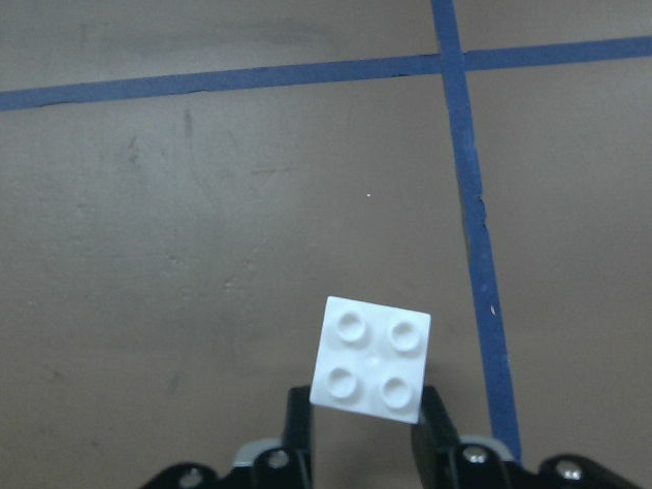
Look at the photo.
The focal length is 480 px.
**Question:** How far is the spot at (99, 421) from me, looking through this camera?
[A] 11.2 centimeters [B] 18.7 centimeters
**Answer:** B

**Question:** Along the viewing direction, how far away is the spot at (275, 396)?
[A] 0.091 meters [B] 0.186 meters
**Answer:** B

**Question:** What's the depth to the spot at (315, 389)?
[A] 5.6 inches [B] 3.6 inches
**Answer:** A

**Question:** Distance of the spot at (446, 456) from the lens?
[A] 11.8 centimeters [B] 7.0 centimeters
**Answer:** A

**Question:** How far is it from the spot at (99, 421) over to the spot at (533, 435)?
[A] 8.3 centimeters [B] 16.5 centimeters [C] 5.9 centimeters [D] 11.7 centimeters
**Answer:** B

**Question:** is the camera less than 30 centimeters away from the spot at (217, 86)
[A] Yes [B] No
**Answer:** A

